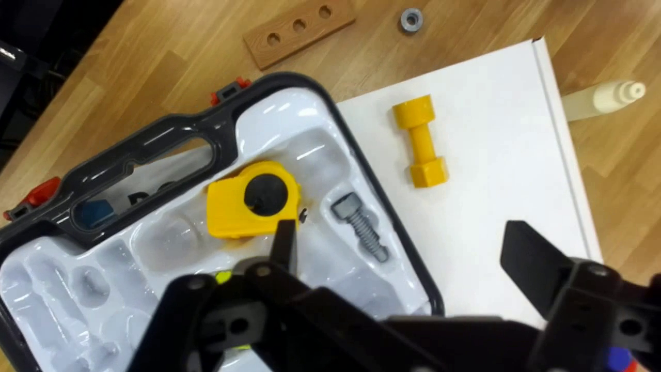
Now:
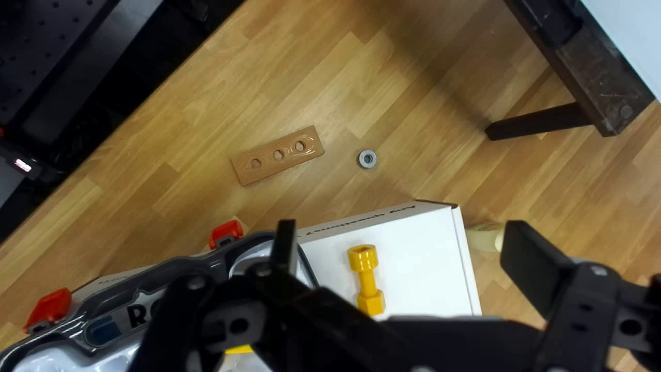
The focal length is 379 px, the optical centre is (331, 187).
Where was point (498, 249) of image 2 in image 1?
[600, 110]
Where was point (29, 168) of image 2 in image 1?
[13, 56]
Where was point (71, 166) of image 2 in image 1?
[70, 68]
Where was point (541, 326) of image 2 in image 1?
[657, 221]
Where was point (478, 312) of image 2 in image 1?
[578, 184]
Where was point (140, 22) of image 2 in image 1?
out of view
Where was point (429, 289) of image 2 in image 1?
[508, 158]
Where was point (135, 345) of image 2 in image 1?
[136, 227]
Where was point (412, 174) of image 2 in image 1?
[472, 37]
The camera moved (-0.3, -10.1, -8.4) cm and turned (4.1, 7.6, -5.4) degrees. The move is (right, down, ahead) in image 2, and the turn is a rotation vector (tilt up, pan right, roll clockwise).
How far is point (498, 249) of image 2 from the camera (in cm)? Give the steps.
Same point in image 1: (600, 110)
Lens distortion: small
With the camera's turn undone = (600, 110) rotated by (-4.1, -7.6, 5.4) degrees = (533, 164)
Shift in y = 164 - 249 = -85 px
Pixels from centre = 164 - 187 = -23 px
Depth = (focal length * move down - pixels from centre * move ahead) / shift = (379 * (-10.1) - (-23) * (-8.4)) / (-85) = (-3827.9 - 193.2) / (-85) = -4021.1 / (-85) = 47.3 cm
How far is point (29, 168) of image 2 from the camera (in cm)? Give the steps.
Same point in image 1: (13, 56)
Lens distortion: small
With the camera's turn undone = (13, 56) rotated by (-4.1, -7.6, 5.4) degrees = (-58, 36)
Shift in y = 36 - 168 = -132 px
Pixels from centre = 36 - 187 = -151 px
Depth = (focal length * move down - pixels from centre * move ahead) / shift = (379 * (-10.1) - (-151) * (-8.4)) / (-132) = (-3827.9 - 1268.4) / (-132) = -5096.3 / (-132) = 38.6 cm
